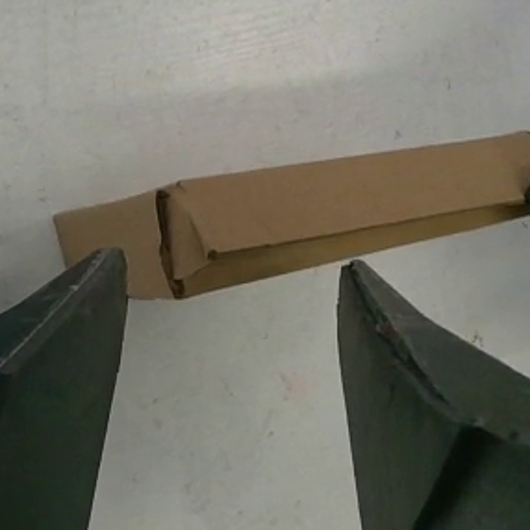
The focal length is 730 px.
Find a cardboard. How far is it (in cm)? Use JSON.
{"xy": [193, 236], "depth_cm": 15.7}
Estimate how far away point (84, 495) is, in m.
0.12
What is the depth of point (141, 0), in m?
0.25
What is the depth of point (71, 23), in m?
0.24
